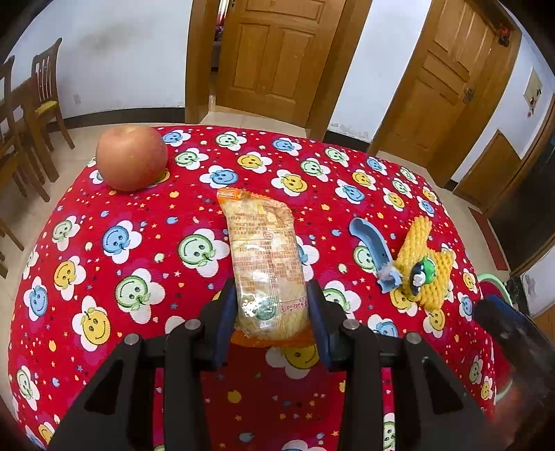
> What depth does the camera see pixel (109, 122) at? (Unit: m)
1.169
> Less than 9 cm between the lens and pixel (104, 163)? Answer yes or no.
no
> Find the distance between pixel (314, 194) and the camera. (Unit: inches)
8.5
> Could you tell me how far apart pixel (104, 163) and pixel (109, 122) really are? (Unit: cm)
176.8
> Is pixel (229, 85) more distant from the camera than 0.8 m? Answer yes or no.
yes
